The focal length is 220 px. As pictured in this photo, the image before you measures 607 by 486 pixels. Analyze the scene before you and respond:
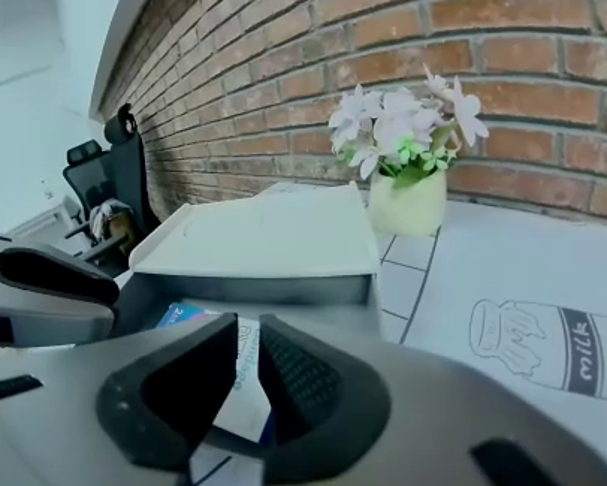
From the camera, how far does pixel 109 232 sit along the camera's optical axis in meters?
0.81

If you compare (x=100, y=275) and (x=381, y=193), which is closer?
(x=100, y=275)

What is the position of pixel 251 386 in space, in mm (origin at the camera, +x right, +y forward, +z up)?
(-32, 149, -104)

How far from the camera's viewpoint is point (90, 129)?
143.5cm

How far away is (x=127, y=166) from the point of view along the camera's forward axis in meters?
0.82

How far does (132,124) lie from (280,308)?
1.15m

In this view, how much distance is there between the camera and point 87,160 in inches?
53.05

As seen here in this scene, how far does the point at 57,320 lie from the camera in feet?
0.26

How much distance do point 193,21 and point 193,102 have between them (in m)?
0.26

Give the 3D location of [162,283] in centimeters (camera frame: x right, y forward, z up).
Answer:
(-15.9, 22.8, -5.2)

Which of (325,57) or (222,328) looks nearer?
(222,328)

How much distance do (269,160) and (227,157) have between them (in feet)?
0.60

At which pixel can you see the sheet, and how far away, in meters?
(244, 391), 0.146 meters

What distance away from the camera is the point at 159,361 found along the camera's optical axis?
0.183ft

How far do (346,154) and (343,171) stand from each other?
0.530 ft

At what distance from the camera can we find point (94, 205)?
1.48m

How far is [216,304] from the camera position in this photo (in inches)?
9.21

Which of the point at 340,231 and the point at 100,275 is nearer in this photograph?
the point at 100,275
